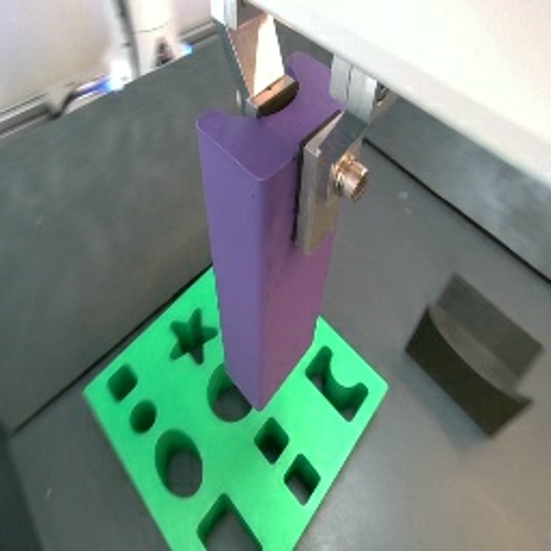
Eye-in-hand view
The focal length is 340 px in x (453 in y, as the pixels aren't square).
- What distance is the green board near <160, 410> from the camera at?
- I'd say 34.5cm.
- Camera distance of the tall purple column near <263, 259>?
- 13.9cm from the camera.
- Has the spot at <196, 235> got more than 76cm of space between it and the camera?
- no
- The spot at <235, 227> is how far from the camera?
- Close to 13.9cm.
- Range to the spot at <102, 158>?
- Depth: 61.0cm.
- Let me know the depth of the spot at <416, 442>.
- 38.4cm, roughly.
- Estimate depth: the spot at <255, 349>.
- 18.5cm, roughly.
